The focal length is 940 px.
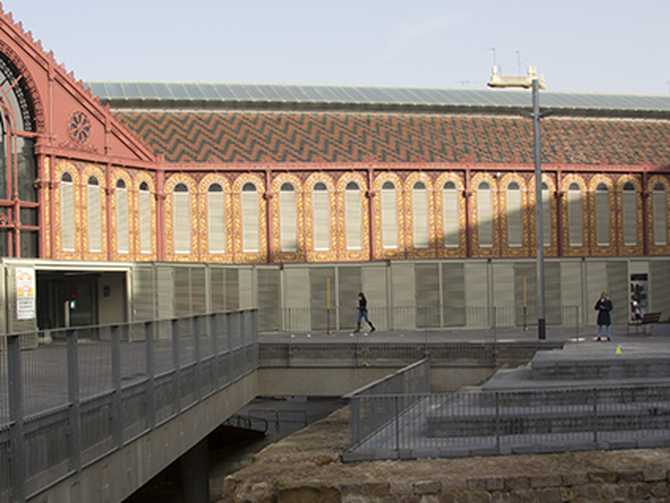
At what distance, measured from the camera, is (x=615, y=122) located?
46.8m

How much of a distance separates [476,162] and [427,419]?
24.6 meters

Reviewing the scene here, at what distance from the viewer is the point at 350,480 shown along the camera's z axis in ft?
49.7

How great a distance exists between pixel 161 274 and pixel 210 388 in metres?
14.7

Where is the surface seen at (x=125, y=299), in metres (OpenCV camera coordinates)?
(-7.42, 1.71, 33.09)

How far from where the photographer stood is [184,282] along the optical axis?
35041 millimetres

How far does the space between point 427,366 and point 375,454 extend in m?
7.40

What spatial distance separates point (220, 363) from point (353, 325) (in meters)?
16.9

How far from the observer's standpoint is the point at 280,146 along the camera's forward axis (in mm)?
40148

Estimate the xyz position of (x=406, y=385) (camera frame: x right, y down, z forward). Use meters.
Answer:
(1.44, 2.70, 19.29)

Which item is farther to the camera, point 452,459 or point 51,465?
point 452,459

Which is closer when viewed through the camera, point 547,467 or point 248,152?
point 547,467

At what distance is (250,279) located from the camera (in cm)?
3754

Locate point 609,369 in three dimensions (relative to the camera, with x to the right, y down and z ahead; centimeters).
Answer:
(620, 267, 2192)

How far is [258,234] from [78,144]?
28.3 feet

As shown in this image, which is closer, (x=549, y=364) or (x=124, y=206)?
(x=549, y=364)

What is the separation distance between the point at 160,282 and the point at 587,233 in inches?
737

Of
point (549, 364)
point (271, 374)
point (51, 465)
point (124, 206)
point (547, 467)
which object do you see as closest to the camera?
point (51, 465)

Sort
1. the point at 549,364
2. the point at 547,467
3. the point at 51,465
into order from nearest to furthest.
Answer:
the point at 51,465 < the point at 547,467 < the point at 549,364

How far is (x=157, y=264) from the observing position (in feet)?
111

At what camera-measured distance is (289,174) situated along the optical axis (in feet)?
126

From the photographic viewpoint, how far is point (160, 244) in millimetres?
36662

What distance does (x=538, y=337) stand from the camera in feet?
102
